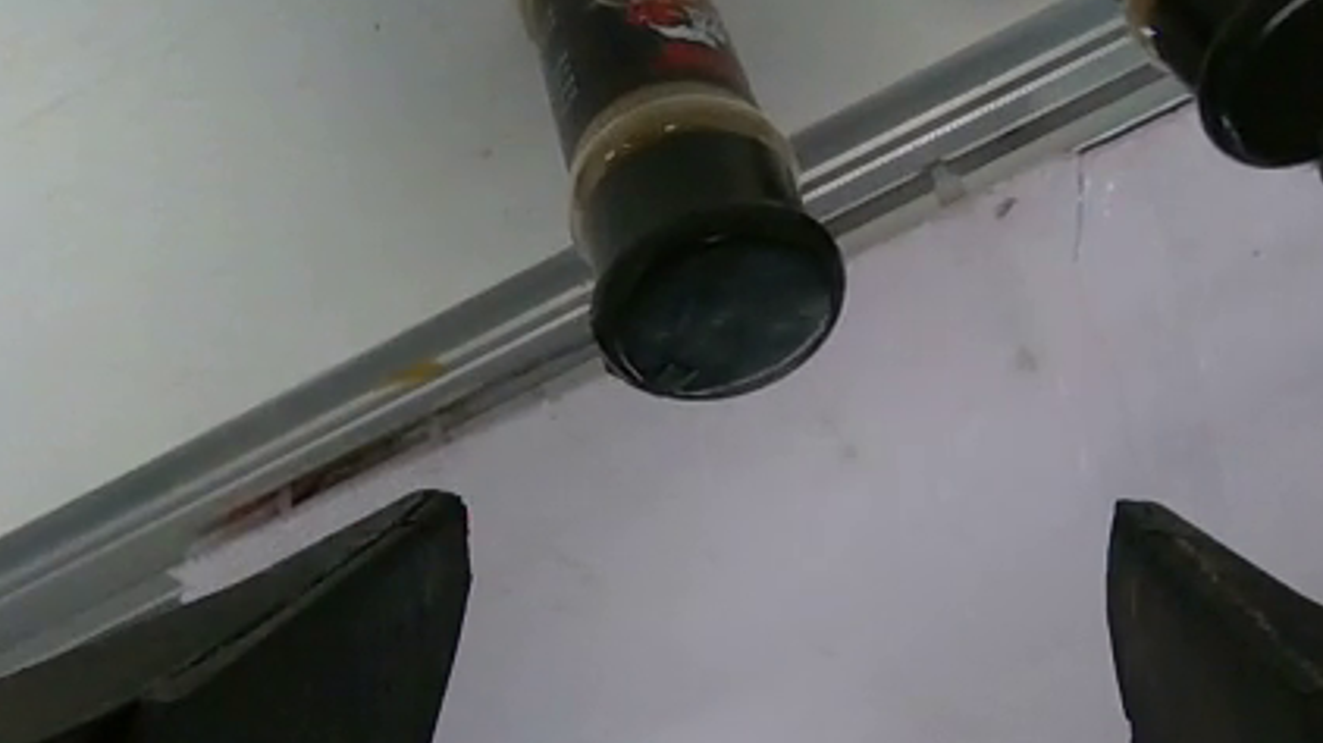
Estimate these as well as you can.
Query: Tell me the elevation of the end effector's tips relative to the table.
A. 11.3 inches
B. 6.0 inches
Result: B
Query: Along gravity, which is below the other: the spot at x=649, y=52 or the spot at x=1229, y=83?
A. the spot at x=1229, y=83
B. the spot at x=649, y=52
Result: B
